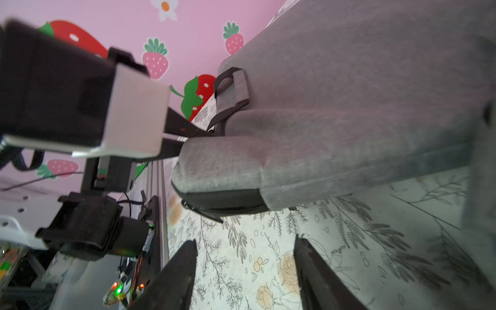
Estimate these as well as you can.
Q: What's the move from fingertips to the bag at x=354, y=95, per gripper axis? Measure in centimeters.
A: Right: 9.2 centimeters, up: 6.2 centimeters and forward: 9.2 centimeters.
